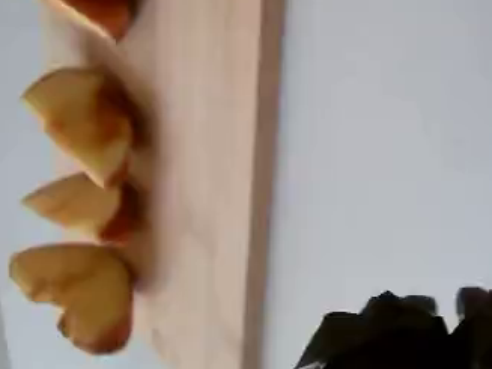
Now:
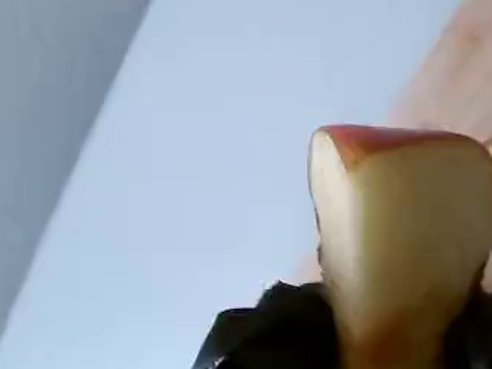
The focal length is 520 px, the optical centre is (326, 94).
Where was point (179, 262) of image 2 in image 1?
hidden
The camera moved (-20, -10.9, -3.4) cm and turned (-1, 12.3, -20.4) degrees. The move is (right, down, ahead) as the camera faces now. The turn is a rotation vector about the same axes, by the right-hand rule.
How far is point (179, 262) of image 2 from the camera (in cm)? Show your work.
In image 1: hidden, so can't triangulate
Depth ≈ 36.1 cm
